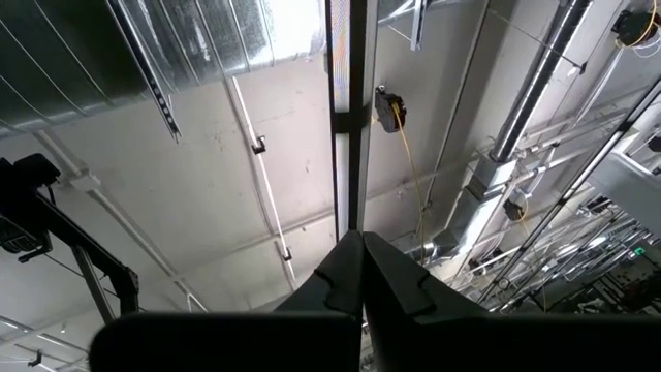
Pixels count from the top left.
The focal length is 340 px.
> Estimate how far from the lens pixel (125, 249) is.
Approx. 2294 mm
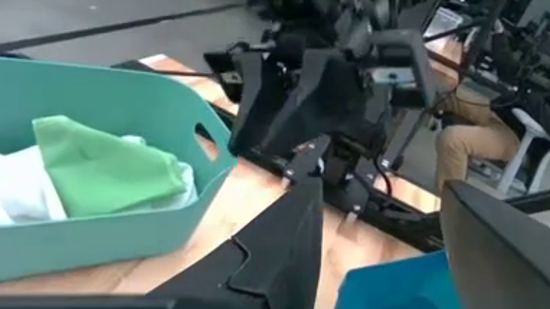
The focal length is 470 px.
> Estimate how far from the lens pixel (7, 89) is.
Approx. 492 mm
